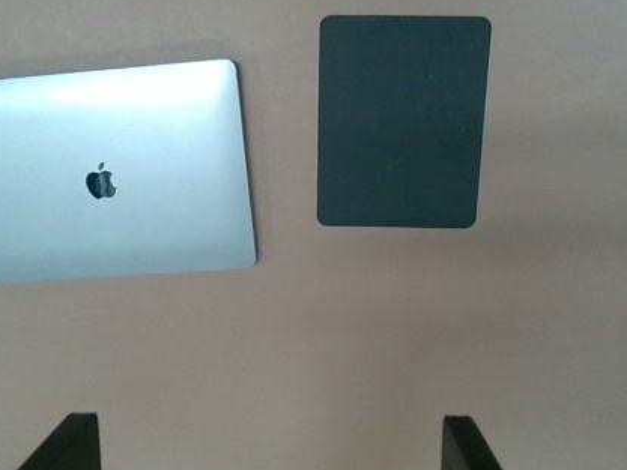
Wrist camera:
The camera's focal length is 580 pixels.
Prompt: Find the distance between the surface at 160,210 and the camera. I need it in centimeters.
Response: 60.2 cm, roughly.

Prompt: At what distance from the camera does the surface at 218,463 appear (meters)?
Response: I'd estimate 0.692 m.

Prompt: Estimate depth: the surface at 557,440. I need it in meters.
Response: Around 0.676 m.

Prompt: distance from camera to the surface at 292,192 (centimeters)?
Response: It's 60.2 cm away.

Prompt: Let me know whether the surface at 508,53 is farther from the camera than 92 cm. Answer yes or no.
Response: no

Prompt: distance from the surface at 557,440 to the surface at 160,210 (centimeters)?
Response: 51.8 cm or so.

